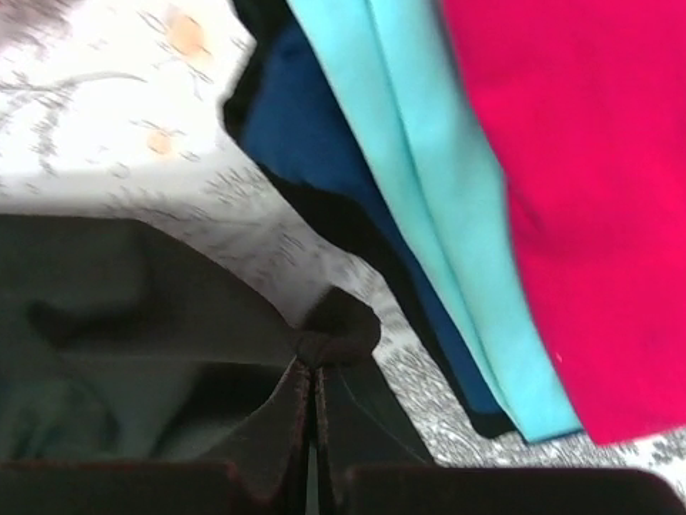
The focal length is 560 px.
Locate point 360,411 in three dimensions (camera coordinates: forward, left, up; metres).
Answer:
(0.103, -0.003, -0.029)

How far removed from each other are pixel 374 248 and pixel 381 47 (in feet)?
0.257

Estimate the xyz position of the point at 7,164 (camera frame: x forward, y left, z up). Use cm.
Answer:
(24.0, 14.6, 4.0)

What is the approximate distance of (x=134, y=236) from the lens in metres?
0.233

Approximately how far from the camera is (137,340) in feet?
0.789

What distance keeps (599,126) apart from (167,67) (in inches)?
6.12

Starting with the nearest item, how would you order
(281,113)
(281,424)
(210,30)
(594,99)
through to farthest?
1. (281,424)
2. (594,99)
3. (281,113)
4. (210,30)

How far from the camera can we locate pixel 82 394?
26.0 cm

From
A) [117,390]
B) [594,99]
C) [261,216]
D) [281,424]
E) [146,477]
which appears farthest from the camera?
[117,390]

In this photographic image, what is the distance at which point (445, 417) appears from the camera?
25.2cm

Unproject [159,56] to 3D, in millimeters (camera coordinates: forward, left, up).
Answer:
(217, 71, 77)

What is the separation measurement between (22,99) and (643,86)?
225 millimetres

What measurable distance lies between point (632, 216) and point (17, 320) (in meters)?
0.254

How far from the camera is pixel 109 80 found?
0.222 metres

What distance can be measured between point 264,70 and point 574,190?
0.099 m

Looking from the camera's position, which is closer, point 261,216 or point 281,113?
point 281,113

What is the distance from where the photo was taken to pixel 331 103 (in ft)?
0.562

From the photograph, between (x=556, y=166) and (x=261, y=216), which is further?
(x=261, y=216)

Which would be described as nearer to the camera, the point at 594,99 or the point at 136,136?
the point at 594,99

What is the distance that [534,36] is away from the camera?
144mm

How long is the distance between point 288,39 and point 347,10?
0.082ft

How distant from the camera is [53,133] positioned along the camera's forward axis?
0.232 meters

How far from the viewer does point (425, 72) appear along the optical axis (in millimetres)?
161
